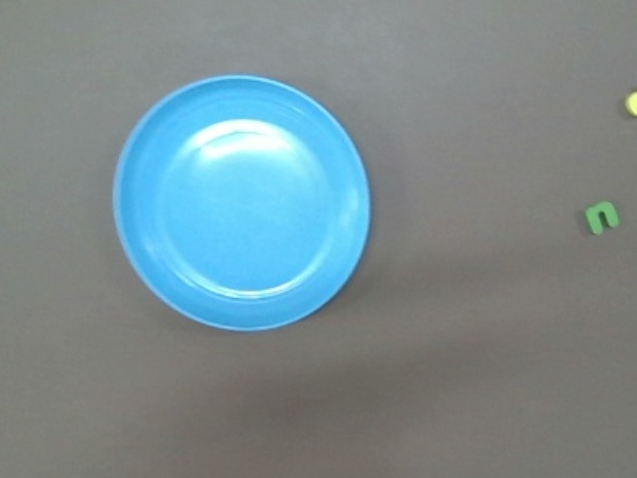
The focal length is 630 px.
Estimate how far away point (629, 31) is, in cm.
48.7
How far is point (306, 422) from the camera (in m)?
0.555
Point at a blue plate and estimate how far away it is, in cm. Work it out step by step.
Position in the image: (243, 201)
Opposite edges: (115, 202), (369, 202)
Span in pixels = 369 - 115 = 254 px
Physical span ≈ 19.7 cm
Depth = focal length * physical span / span in pixels = 630 * 19.7 / 254 = 48.9 cm
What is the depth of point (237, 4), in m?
0.473
